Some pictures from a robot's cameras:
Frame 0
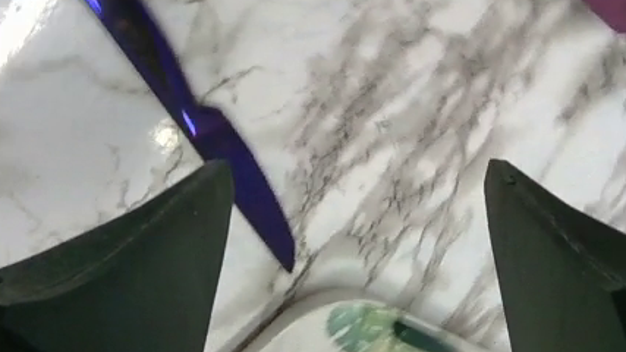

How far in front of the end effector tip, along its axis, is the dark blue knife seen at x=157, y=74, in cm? 7.2
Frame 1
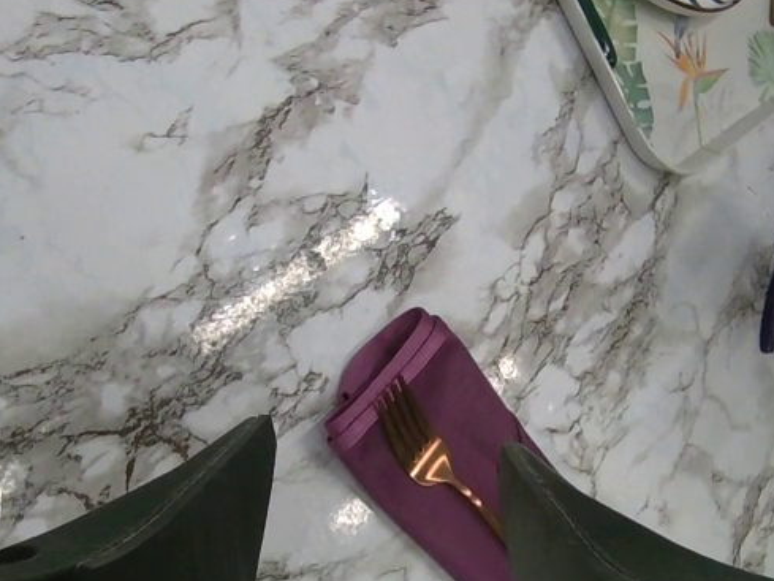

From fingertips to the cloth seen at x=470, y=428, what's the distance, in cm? 18.2
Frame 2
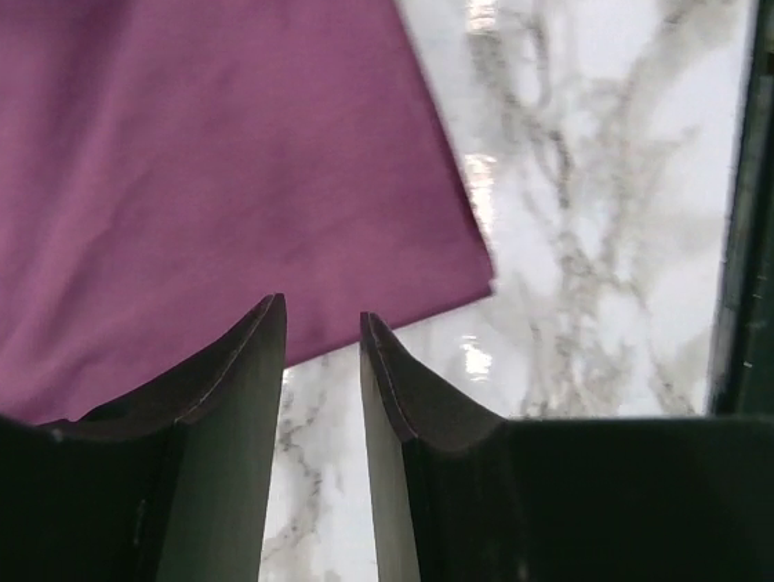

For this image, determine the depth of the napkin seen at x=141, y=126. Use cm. 20.4
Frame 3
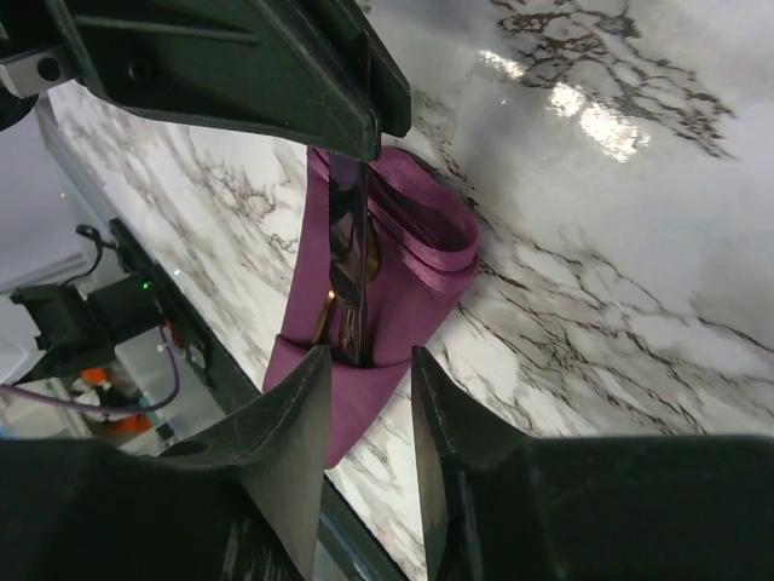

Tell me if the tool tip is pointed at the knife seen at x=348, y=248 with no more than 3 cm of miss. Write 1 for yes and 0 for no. 1
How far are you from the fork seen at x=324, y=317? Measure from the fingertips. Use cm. 11.5
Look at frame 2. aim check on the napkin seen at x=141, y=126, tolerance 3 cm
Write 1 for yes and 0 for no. 0
